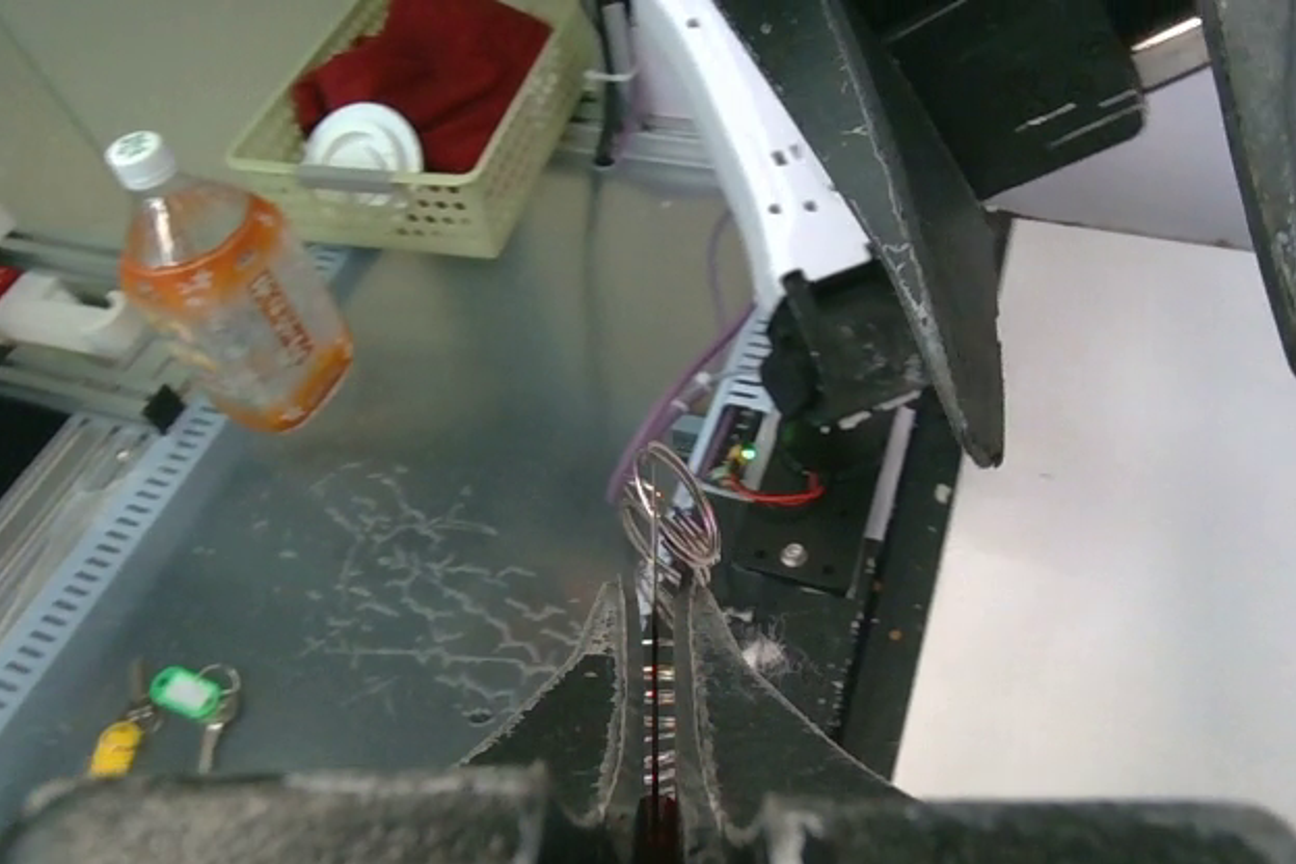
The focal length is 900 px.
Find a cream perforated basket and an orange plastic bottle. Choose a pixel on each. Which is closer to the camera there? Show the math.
Cream perforated basket: pixel (435, 212), depth ≈ 66.6 cm
Orange plastic bottle: pixel (221, 279), depth ≈ 51.5 cm
Comparison: 51.5 < 66.6
Closer to the camera: orange plastic bottle
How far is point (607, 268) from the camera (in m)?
0.69
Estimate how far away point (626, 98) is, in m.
0.76
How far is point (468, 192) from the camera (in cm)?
63.7
